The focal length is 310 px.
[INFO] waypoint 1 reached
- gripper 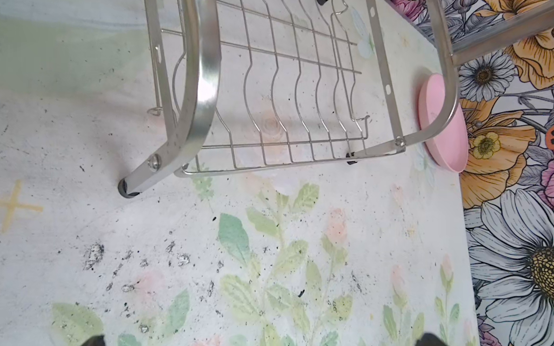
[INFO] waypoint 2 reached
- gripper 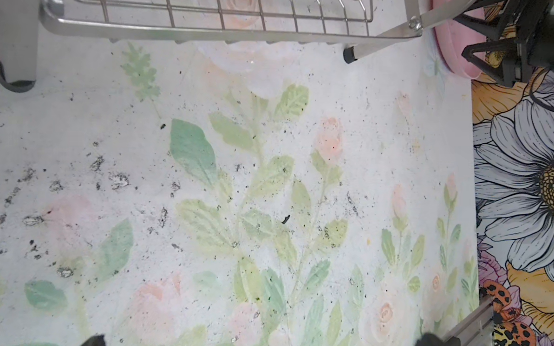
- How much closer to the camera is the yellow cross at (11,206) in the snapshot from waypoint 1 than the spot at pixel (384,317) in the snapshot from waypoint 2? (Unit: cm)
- 19.9cm.
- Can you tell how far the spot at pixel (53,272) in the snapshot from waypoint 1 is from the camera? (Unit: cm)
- Roughly 20.4cm.
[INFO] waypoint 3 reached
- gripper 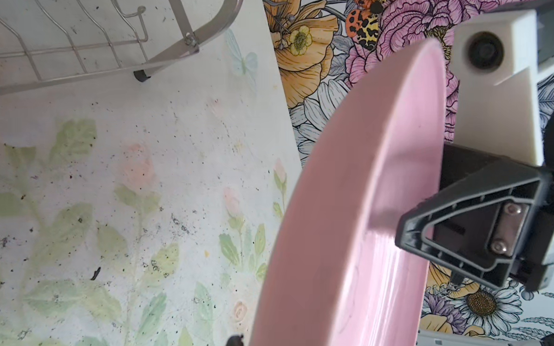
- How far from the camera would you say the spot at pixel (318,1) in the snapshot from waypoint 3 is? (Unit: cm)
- Roughly 73.2cm.
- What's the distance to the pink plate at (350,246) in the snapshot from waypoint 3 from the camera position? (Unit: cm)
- Roughly 6.2cm.
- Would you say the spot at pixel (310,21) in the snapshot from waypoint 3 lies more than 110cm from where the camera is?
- Nope.
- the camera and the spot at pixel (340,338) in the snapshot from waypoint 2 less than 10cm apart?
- Nope.
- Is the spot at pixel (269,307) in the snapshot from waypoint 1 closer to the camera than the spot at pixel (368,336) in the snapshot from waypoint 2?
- Yep.
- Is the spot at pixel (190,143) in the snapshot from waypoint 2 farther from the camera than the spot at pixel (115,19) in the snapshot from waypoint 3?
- Nope.
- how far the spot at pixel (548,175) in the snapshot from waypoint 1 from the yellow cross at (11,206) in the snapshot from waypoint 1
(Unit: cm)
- Roughly 88.8cm.
